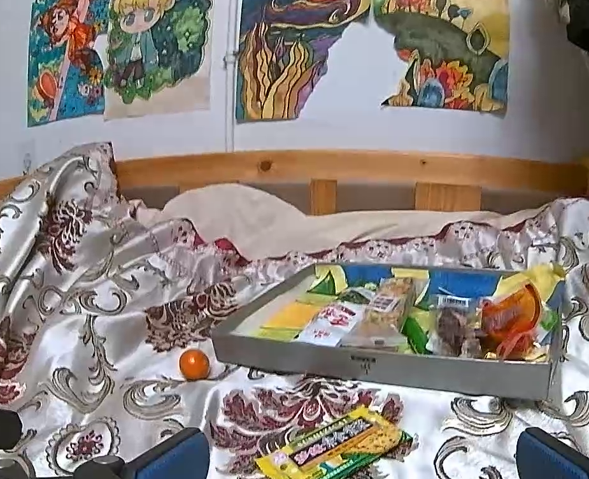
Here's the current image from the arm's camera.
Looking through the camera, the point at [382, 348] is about 0.426 m away.
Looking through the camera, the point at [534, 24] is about 0.782 m away.
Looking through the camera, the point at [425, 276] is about 0.630 m away.
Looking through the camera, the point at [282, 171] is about 0.882 m away.
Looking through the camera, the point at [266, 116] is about 0.932 m away.
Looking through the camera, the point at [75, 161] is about 0.786 m away.
